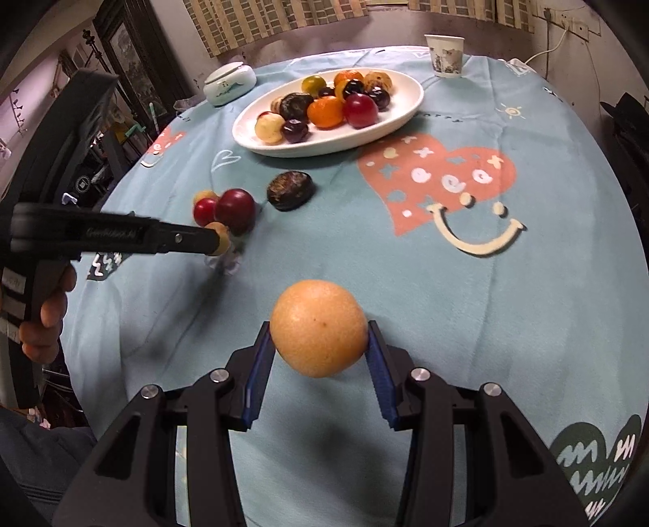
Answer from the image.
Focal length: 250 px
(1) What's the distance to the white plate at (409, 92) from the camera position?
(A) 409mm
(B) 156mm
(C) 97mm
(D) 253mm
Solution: (D)
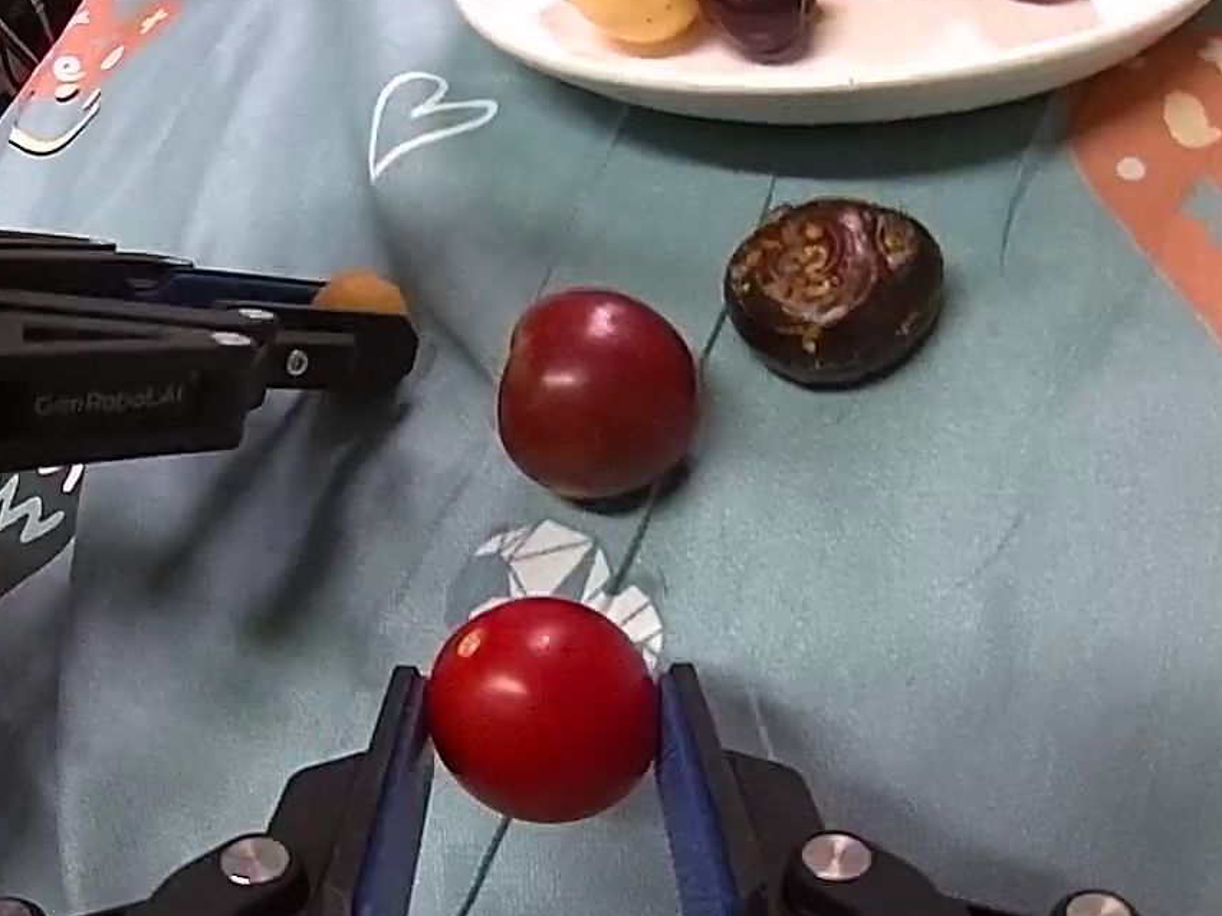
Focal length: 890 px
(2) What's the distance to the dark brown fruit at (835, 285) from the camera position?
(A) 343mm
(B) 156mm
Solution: (B)
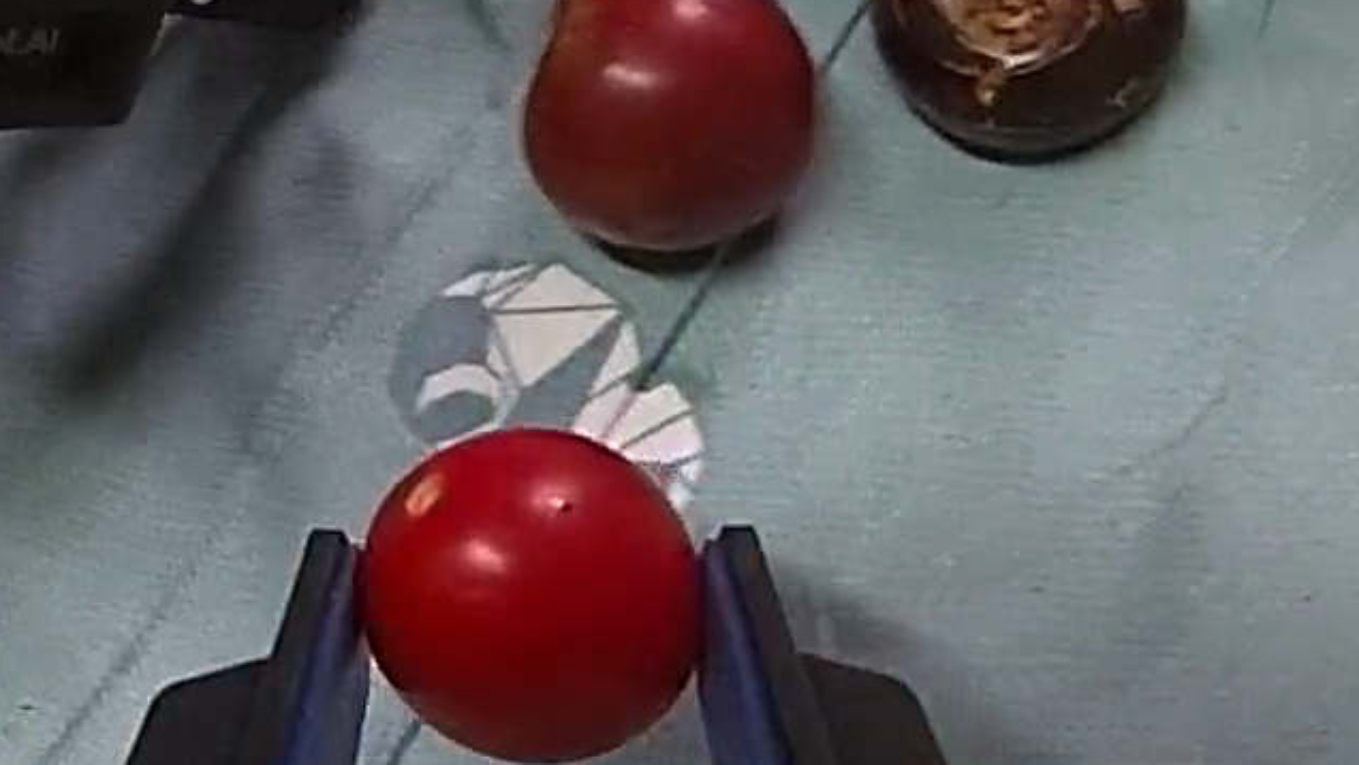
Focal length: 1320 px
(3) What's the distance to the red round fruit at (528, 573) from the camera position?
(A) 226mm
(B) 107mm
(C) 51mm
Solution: (B)
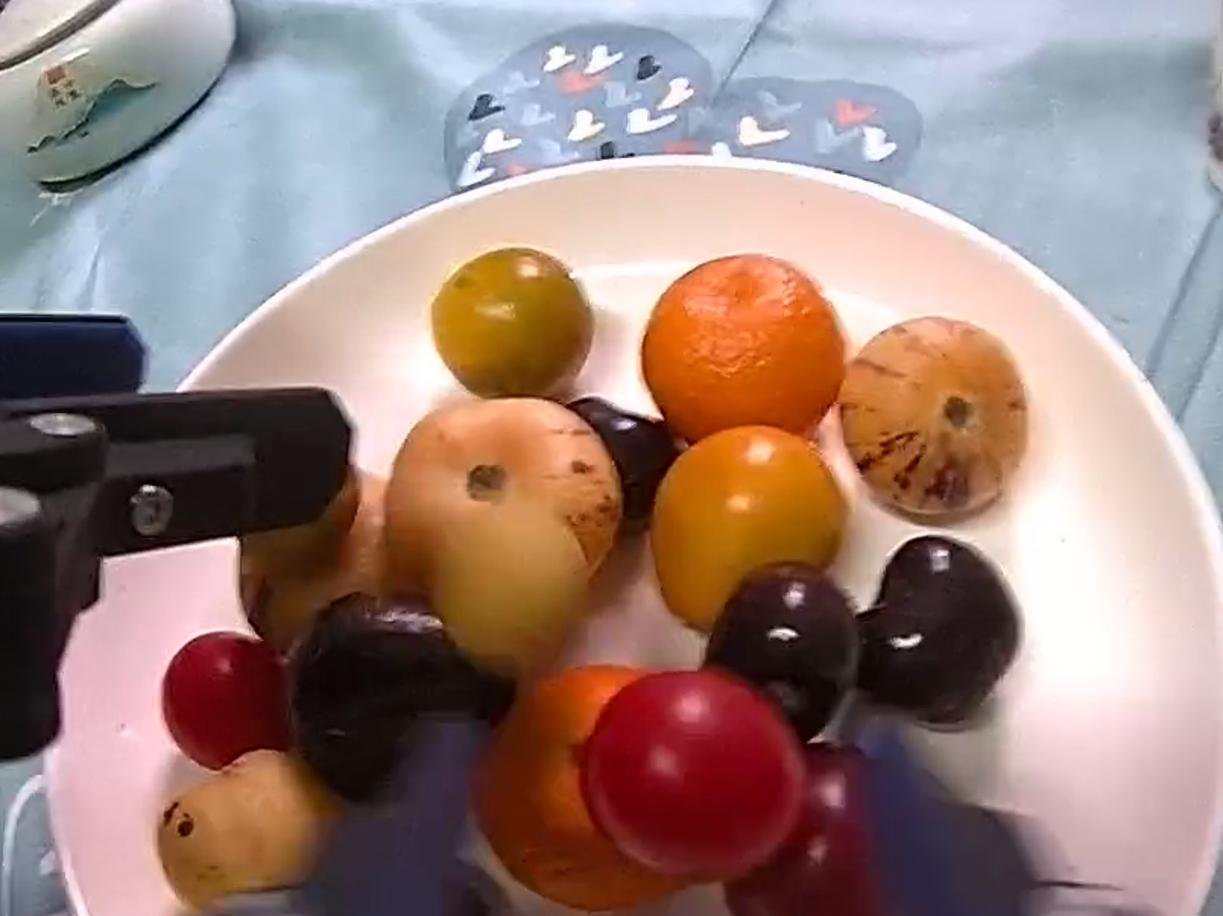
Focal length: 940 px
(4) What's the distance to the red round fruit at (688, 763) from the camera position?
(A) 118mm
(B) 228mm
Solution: (A)
